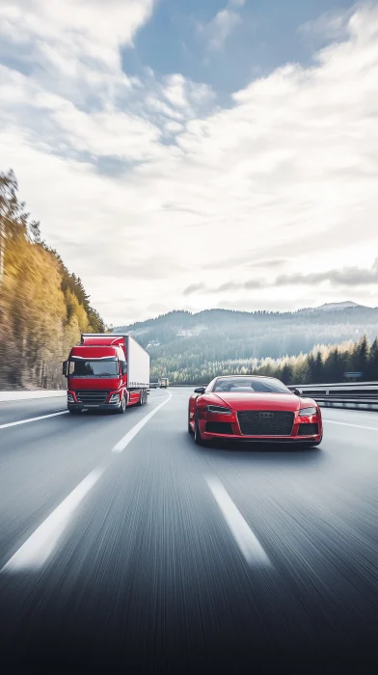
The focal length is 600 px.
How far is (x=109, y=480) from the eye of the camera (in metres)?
7.29

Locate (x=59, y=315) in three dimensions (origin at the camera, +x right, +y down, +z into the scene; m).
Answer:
(-15.78, -2.64, 72.88)

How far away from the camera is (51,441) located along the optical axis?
1183 cm

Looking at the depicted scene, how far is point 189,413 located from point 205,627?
9813mm

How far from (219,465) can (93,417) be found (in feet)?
40.2

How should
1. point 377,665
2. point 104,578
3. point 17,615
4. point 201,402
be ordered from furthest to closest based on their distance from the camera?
1. point 201,402
2. point 104,578
3. point 17,615
4. point 377,665

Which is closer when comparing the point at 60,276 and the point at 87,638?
the point at 87,638

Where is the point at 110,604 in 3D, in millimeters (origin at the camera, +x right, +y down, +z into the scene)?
(-424, 1437, 3229)

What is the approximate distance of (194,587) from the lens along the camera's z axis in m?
3.50

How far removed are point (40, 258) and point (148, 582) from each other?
219 ft

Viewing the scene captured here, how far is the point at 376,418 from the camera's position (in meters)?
19.7

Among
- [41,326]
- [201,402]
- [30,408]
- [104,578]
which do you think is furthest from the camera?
[41,326]

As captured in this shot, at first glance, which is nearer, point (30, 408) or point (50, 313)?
point (30, 408)

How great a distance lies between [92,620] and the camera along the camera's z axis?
3008mm

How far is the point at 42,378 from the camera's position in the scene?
74.9 meters

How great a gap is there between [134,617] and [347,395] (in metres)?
27.2

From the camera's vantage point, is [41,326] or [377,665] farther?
[41,326]

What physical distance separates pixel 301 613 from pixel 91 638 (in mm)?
1096

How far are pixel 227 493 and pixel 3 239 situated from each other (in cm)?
5102

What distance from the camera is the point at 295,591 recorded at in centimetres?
346

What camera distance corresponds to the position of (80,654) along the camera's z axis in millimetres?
2629

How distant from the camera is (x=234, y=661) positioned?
2.58 meters

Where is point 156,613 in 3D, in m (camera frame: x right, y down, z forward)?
(-0.17, 1.43, 3.10)
